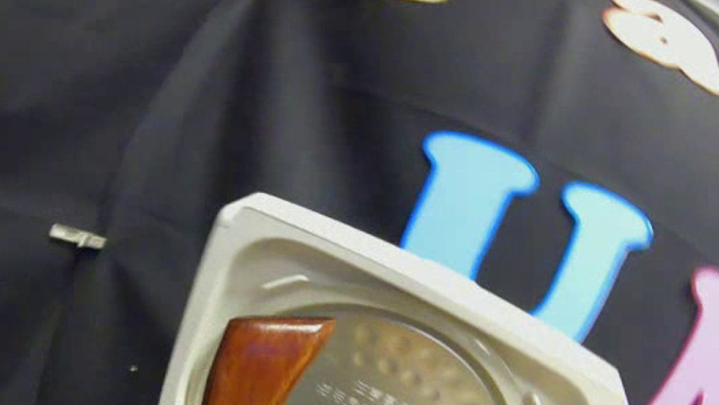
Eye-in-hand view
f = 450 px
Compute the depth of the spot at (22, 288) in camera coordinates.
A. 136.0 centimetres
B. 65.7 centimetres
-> B
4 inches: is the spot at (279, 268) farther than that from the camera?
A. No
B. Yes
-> B
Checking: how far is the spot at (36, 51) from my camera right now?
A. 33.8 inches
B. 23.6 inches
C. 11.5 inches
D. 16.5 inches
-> B
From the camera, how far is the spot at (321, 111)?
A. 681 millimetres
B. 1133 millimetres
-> A
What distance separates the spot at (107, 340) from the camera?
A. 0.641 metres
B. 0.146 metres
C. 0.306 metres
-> A
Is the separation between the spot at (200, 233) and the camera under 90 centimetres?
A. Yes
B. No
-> A
